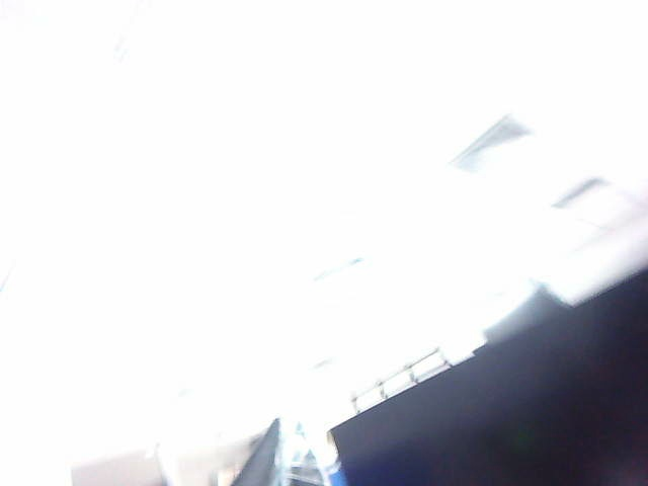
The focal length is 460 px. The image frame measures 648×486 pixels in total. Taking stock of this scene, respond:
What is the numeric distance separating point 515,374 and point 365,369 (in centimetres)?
267.9

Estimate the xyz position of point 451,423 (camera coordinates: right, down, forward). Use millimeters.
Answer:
(153, 229, 582)

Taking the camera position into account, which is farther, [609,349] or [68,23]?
[68,23]

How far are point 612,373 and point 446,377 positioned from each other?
0.612ft

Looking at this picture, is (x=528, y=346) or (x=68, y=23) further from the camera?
(x=68, y=23)

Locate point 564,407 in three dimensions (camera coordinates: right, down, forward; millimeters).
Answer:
(251, 178, 495)

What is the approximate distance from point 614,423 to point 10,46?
4.274ft

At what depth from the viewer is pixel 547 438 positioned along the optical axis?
506 millimetres

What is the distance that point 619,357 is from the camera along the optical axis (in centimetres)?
46.4

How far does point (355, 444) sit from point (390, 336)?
2.48 metres

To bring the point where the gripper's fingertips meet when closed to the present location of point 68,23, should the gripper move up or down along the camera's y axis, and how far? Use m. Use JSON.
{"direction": "up", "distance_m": 0.521}

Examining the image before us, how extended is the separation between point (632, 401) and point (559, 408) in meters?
0.07

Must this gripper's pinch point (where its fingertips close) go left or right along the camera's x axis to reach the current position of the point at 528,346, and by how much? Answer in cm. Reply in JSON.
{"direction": "right", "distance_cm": 23.3}

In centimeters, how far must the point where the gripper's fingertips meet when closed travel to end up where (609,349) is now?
48.1

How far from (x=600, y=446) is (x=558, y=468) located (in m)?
0.05

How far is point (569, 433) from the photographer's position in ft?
1.61

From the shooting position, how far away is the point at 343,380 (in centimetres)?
307.8

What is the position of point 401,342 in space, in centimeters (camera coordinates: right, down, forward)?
(48.6, 68.7, 312.6)

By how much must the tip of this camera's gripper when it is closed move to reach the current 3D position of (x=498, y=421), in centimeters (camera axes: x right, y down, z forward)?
(20.6, 17.4, 44.6)

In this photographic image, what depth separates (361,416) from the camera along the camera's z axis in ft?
2.21

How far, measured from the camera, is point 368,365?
311.4cm

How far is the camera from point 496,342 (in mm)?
547

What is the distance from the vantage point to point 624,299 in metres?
0.46

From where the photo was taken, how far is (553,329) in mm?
506
